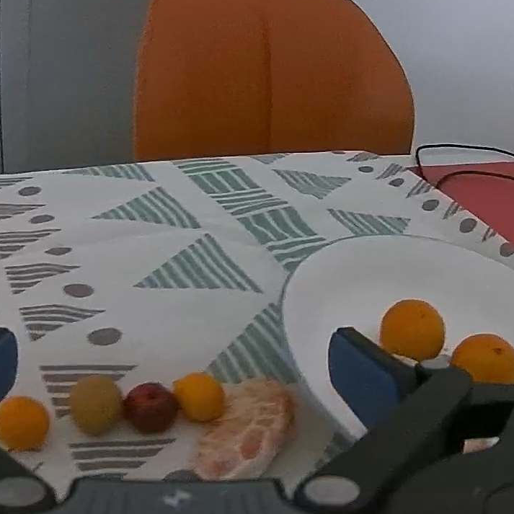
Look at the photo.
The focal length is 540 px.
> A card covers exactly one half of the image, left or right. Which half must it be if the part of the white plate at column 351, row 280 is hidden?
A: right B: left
A
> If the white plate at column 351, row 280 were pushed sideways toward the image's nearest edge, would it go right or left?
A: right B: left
A
